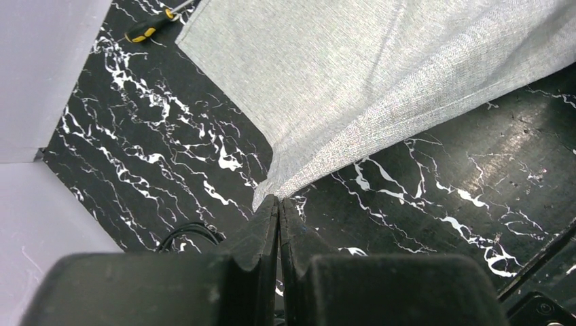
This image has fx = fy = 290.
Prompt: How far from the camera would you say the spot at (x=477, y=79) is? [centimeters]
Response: 25.1 cm

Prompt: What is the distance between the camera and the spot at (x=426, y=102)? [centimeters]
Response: 24.4 cm

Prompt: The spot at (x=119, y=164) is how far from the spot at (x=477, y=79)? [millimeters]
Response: 525 mm

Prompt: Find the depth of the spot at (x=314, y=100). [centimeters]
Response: 38.2 cm

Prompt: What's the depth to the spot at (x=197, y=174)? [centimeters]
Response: 45.1 cm

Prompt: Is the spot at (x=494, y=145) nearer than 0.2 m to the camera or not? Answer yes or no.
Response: No

